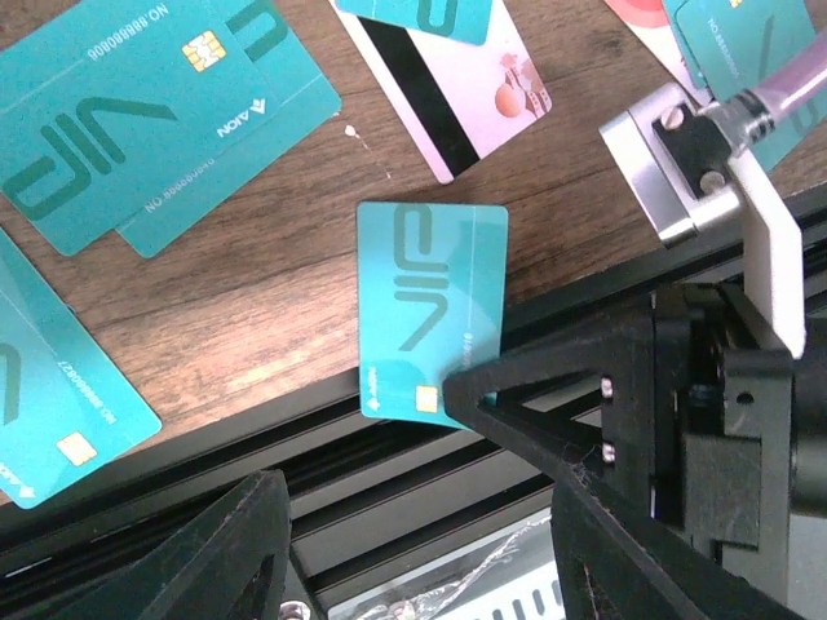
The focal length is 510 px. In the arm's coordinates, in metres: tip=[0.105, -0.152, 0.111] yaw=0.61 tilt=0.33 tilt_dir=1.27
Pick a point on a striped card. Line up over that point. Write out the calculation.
Striped card: pixel (446, 91)
Going straight down, the gripper lands at: (348, 342)
Gap right in the image ≈ 0.040 m
Gap up in the image ≈ 0.092 m
Image right, in the arm's axes = (cos(yaw), sin(yaw)) = (cos(0.61), sin(0.61)) = (0.820, 0.573)
Image up, in the arm's axes = (-sin(yaw), cos(yaw)) = (-0.573, 0.820)
Move = gap right × image right + gap up × image up = 0.040 × (0.820, 0.573) + 0.092 × (-0.573, 0.820) = (-0.020, 0.098) m
Target = tip + move = (0.105, -0.152) + (-0.020, 0.098) = (0.085, -0.054) m
Distance to move = √((-0.020)² + 0.098²) = 0.100 m
Already lined up (within 0.02 m)? 0.100 ≥ 0.02, so no
